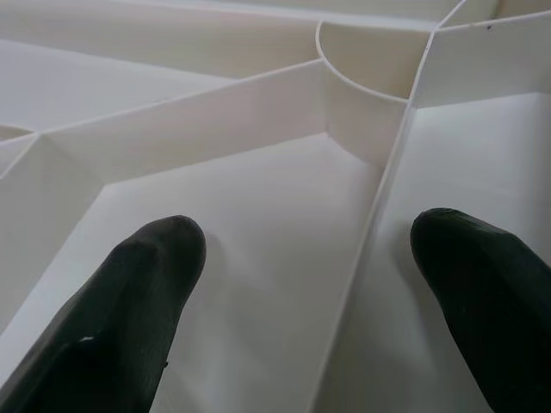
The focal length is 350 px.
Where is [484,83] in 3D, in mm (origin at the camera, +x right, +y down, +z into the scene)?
(77, -47, 129)

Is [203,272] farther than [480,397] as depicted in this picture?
Yes

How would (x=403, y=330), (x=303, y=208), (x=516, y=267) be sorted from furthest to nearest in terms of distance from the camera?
(x=303, y=208)
(x=403, y=330)
(x=516, y=267)

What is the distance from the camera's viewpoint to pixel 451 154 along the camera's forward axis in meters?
0.121

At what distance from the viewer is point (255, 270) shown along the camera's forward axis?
11.2cm

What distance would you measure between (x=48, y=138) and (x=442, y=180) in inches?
6.12

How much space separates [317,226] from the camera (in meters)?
0.124

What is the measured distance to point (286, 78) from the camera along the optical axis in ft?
0.422

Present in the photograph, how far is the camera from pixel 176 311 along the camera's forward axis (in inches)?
3.24

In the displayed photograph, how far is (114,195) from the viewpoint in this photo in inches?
5.73

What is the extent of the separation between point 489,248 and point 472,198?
0.050 metres

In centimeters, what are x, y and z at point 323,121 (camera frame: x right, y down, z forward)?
(1.7, -3.4, 13.8)

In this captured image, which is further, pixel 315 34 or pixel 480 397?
pixel 315 34

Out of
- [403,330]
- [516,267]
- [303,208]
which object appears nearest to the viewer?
[516,267]

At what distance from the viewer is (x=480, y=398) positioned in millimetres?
80

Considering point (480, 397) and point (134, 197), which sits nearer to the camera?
point (480, 397)

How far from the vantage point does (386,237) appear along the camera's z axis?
0.340 feet

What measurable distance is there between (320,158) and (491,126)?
0.063 m

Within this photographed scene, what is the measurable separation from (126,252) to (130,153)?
8.5 cm

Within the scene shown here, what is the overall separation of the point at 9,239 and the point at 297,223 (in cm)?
10.2

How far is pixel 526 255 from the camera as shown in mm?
65

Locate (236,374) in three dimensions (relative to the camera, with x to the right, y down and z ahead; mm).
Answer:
(-12, 46, 95)

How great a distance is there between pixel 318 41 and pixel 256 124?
0.126 ft
